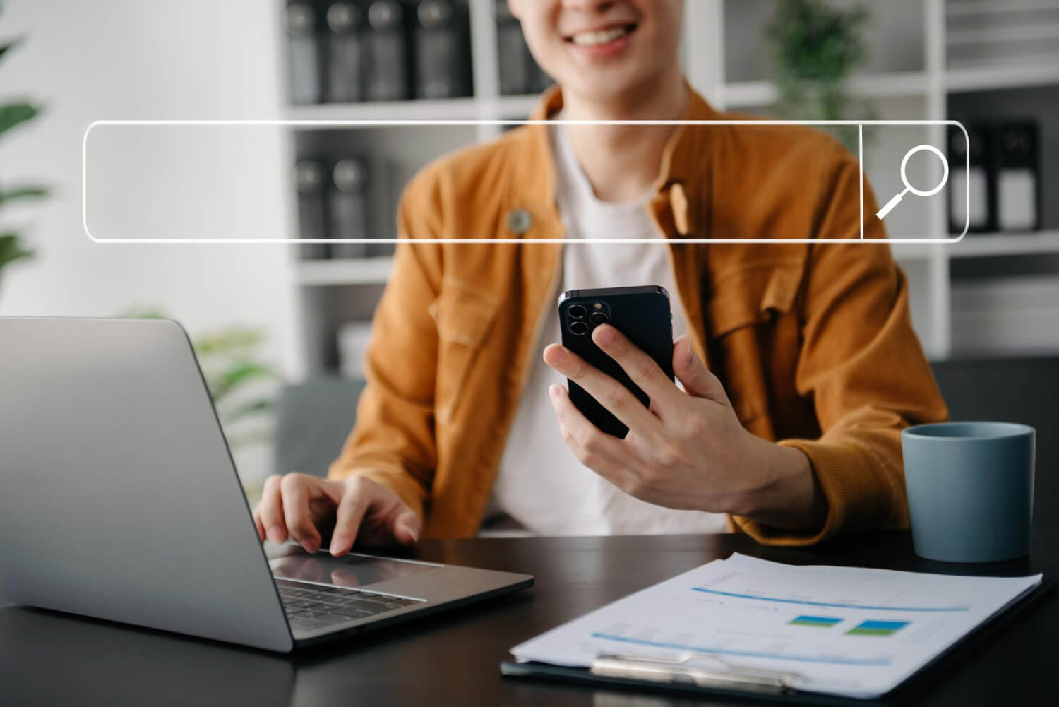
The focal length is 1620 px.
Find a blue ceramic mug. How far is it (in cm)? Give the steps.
Position in the image: (969, 490)
Edges: (961, 422), (978, 561)
Apparent size = sqrt((978 - 961)^2 + (561 - 422)^2) = 140 px
Real size ≈ 10.4 cm
Depth = focal length * real size / apparent size = 1620 * 10.4 / 140 = 120.3 cm
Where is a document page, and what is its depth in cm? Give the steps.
Position in the image: (787, 621)
Edges: (512, 651), (1037, 583)
Apparent size = sqrt((1037 - 512)^2 + (651 - 583)^2) = 529 px
Real size ≈ 33.7 cm
Depth = focal length * real size / apparent size = 1620 * 33.7 / 529 = 103.2 cm
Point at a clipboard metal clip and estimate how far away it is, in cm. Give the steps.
Position in the image: (696, 673)
Edges: (592, 662), (800, 681)
Apparent size = sqrt((800 - 592)^2 + (681 - 662)^2) = 209 px
Real size ≈ 12.2 cm
Depth = focal length * real size / apparent size = 1620 * 12.2 / 209 = 94.6 cm
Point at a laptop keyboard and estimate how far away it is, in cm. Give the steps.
Position in the image: (332, 604)
Edges: (283, 603), (425, 600)
Apparent size = sqrt((425 - 283)^2 + (603 - 600)^2) = 142 px
Real size ≈ 9.9 cm
Depth = focal length * real size / apparent size = 1620 * 9.9 / 142 = 112.9 cm
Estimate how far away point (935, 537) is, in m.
1.221
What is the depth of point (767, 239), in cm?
163.2
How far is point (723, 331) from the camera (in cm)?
168.4
